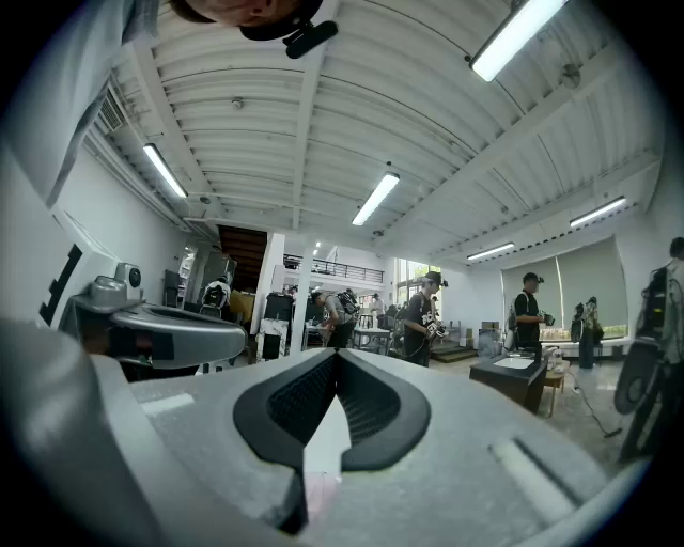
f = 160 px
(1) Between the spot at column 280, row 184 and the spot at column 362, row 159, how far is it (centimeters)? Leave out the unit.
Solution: 131.9
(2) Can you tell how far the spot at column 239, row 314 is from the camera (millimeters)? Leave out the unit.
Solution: 2625
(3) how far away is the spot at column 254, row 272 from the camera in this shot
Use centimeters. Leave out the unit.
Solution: 449.3
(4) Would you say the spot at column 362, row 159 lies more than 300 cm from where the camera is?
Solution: No.
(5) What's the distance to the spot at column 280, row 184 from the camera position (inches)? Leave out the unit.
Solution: 89.9
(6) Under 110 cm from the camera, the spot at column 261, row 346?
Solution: No.
